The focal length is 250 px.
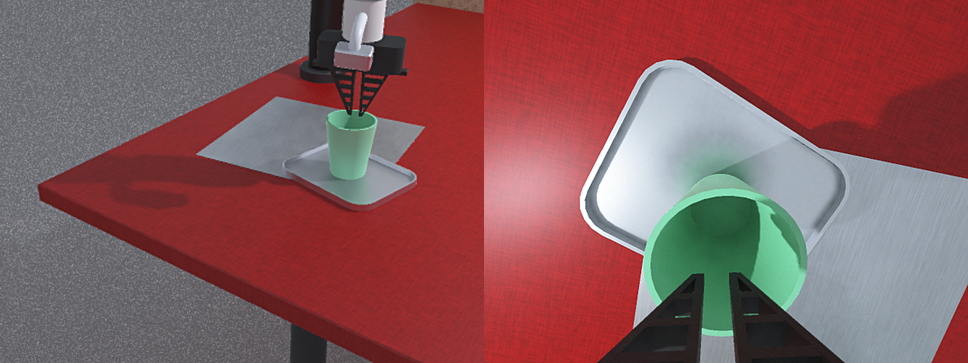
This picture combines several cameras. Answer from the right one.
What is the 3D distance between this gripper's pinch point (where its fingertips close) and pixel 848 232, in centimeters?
14.2

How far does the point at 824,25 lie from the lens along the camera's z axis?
16.7 centimetres

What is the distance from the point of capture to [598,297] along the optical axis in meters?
0.204

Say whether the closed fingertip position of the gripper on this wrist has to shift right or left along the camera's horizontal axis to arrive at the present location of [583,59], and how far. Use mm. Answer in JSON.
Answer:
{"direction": "left", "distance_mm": 88}

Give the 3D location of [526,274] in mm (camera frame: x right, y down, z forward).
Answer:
(-153, 71, 196)

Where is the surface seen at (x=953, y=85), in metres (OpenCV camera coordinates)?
(0.161, -0.068, 0.181)

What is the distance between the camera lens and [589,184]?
172mm

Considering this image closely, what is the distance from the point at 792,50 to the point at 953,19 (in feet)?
0.360

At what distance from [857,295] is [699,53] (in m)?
0.228

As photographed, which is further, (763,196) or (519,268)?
(519,268)

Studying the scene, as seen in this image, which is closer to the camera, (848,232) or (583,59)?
(583,59)

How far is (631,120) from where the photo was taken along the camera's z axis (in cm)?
17.1

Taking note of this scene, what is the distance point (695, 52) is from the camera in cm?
16.7

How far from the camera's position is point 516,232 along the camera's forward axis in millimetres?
188

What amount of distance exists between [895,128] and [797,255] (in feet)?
0.449

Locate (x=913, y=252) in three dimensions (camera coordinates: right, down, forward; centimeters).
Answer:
(15.5, 5.8, 21.0)

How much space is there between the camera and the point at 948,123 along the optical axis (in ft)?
0.614

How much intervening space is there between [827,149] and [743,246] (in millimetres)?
93

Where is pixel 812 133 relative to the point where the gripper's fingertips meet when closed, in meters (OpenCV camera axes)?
(0.066, -0.073, 0.081)

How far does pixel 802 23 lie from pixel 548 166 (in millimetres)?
198

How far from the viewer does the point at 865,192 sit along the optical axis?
0.195 meters

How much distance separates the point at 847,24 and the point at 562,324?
1.017 ft

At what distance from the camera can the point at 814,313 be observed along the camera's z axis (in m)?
0.218

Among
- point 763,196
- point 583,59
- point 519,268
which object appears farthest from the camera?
point 519,268

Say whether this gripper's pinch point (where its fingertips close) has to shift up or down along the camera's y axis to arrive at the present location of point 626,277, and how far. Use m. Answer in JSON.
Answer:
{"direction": "down", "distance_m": 0.038}

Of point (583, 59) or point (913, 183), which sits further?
point (913, 183)

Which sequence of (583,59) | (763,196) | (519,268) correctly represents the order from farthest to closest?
(519,268) > (583,59) > (763,196)
